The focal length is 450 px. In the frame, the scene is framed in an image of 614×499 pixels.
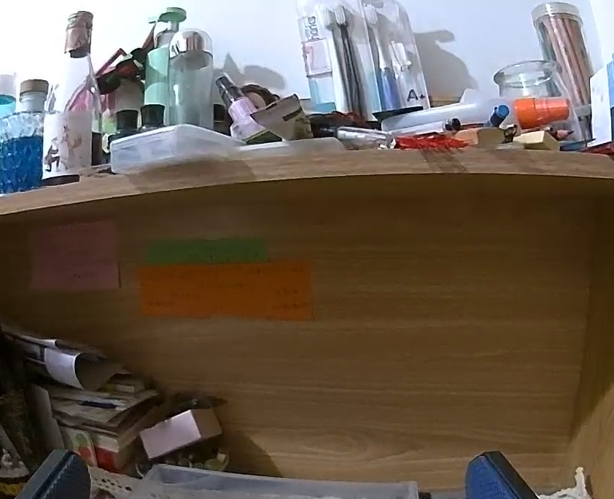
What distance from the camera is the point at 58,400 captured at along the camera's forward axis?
420mm

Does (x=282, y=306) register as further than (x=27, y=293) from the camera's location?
No

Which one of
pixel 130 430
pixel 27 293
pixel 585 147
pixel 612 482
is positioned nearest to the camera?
pixel 585 147

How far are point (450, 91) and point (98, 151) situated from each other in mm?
368

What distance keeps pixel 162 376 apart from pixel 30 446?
0.631ft

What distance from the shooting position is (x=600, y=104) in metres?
0.312

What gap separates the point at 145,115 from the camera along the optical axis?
381 millimetres

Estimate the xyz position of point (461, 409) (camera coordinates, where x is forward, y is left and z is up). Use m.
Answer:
(0.468, -0.179, -0.175)

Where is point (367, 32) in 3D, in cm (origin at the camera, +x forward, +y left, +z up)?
(42.5, -6.4, 22.6)

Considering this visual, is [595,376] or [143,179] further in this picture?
[595,376]

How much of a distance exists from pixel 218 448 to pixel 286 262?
23.4 cm

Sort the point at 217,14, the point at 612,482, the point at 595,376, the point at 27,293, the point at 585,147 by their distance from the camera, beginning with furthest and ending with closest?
the point at 27,293 > the point at 217,14 > the point at 595,376 > the point at 612,482 > the point at 585,147

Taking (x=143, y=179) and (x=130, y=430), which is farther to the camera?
(x=130, y=430)

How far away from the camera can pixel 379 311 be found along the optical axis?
0.479 m

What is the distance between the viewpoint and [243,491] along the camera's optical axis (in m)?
0.394

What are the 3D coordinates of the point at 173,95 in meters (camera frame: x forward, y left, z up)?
(0.391, 0.120, 0.147)

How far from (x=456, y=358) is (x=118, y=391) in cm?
38.6

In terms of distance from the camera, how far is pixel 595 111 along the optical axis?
1.070 feet

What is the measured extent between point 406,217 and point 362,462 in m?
0.289

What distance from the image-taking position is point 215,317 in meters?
0.509

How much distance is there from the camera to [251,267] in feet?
1.632

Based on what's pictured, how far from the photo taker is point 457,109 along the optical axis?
0.938 ft

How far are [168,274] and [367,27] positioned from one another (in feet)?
1.168
